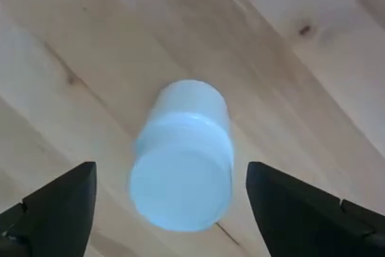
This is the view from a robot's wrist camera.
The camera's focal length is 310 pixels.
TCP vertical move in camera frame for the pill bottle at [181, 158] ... Up.
